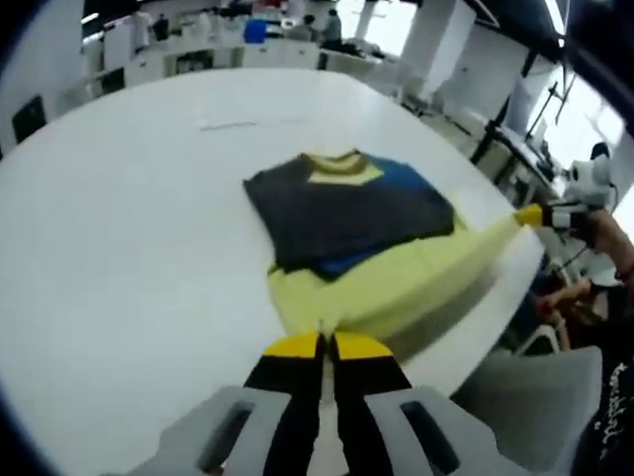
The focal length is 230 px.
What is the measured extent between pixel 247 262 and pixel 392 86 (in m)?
2.69

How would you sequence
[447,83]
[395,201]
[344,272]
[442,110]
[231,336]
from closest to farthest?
[231,336] → [344,272] → [395,201] → [442,110] → [447,83]

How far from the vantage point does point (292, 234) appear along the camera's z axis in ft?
0.87

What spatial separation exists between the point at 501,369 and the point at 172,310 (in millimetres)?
383

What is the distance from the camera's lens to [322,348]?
3.85 inches

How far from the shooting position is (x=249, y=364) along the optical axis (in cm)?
17.8

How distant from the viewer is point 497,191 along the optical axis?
52.7 cm

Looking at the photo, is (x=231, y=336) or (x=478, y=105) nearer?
(x=231, y=336)

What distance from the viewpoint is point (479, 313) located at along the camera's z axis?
252 mm

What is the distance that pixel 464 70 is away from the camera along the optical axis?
9.023 feet

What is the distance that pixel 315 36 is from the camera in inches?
107.23

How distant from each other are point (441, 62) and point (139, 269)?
4578 millimetres

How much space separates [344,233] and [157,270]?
0.23 meters

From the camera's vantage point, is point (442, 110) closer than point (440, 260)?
No

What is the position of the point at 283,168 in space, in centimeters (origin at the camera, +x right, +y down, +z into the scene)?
(-5.3, -10.8, 35.0)

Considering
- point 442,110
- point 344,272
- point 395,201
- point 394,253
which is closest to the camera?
point 344,272

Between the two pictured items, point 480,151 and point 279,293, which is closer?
point 279,293

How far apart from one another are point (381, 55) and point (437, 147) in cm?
326.7

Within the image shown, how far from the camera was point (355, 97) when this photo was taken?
717mm

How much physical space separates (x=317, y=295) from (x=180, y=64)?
16.047ft

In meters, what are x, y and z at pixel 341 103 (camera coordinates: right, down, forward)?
(0.073, -0.425, 0.643)

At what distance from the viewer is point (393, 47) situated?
3.43 meters

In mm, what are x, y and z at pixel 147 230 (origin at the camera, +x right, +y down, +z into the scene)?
(-215, -8, 237)
